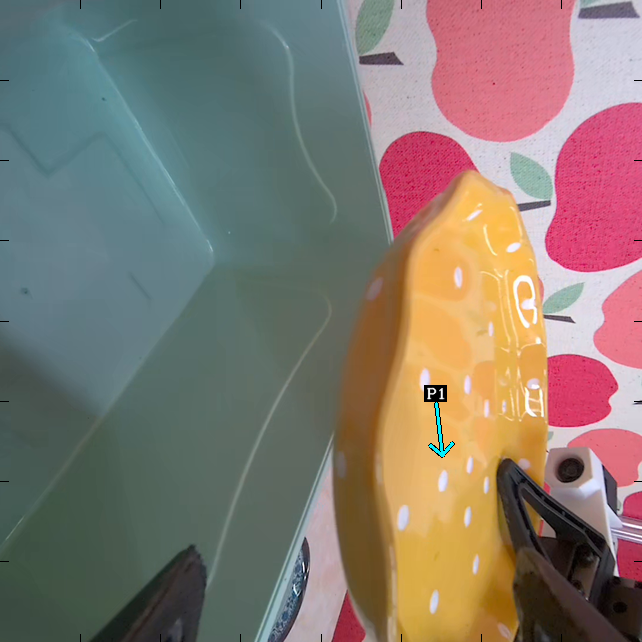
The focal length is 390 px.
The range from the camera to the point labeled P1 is 0.161 meters.
